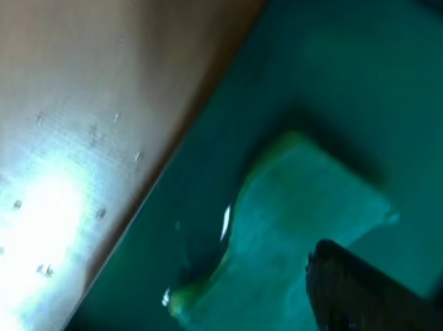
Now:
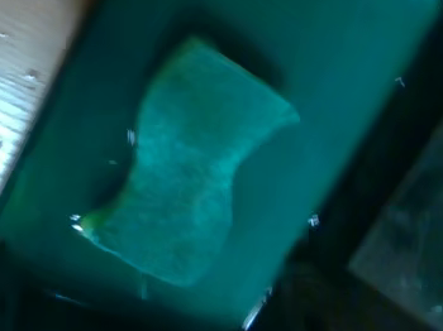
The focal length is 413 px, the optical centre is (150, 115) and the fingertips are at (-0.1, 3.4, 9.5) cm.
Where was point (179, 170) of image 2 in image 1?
[271, 261]
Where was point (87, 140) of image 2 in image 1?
[183, 220]
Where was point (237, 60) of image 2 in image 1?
[337, 155]
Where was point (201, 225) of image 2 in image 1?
[291, 318]
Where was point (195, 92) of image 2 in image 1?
[292, 187]
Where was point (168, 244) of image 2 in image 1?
out of view
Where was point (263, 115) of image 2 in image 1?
[361, 214]
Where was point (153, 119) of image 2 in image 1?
[250, 208]
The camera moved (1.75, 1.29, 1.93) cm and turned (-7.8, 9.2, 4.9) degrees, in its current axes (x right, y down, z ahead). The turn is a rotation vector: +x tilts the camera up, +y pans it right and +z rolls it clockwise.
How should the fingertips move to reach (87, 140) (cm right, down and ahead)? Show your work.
Match in image 1: (183, 220)
Lens distortion: small
Without the rotation = (183, 220) rotated by (7.8, -9.2, -4.9) degrees = (123, 161)
Shift in x = 123 - 87 = 36 px
Pixels from centre = 123 - 150 = -27 px
Depth = (focal length * move right - pixels from centre * move ahead) / shift = (413 * 1.75 - (-27) * 1.93) / 36 = (722.75 - (-52.11)) / 36 = 774.86 / 36 = 21.5 cm
Right of the camera = (x - centre x) * depth / focal length = (87 - 150) * 21.5 / 413 = -3.3 cm
Down from the camera = (y - centre y) * depth / focal length = (140 - 115) * 21.5 / 413 = 1.3 cm
Offset = (right, down, depth) - fingertips = (-3.3, 1.3, 21.5) - (-0.1, 3.4, 9.5) = (-3.2, -2.1, 12.0) cm
Would closing now pinch that exact spot? no
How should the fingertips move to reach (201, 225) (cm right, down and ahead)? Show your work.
Match in image 1: (291, 318)
Lens distortion: small
Without the rotation = (291, 318) rotated by (7.8, -9.2, -4.9) degrees = (228, 237)
Shift in x = 228 - 201 = 27 px
Pixels from centre = 228 - 150 = 78 px
Depth = (focal length * move right - pixels from centre * move ahead) / shift = (413 * 1.75 - 78 * 1.93) / 27 = (722.75 - 150.54) / 27 = 572.21 / 27 = 21.2 cm
Right of the camera = (x - centre x) * depth / focal length = (201 - 150) * 21.2 / 413 = 2.6 cm
Down from the camera = (y - centre y) * depth / focal length = (225 - 115) * 21.2 / 413 = 5.6 cm
Offset = (right, down, depth) - fingertips = (2.6, 5.6, 21.2) - (-0.1, 3.4, 9.5) = (2.7, 2.2, 11.7) cm
Would closing now pinch that exact spot? no
